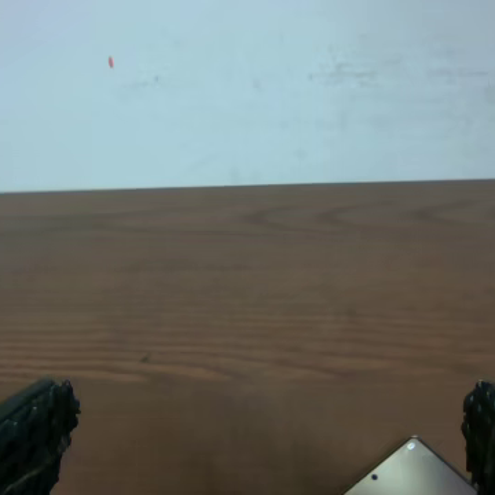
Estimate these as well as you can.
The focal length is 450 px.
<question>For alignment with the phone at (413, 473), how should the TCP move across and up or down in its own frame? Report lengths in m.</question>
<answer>0.079 m right, 0.149 m down</answer>
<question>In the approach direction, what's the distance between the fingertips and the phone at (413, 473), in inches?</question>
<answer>Approx. 3.8 in</answer>
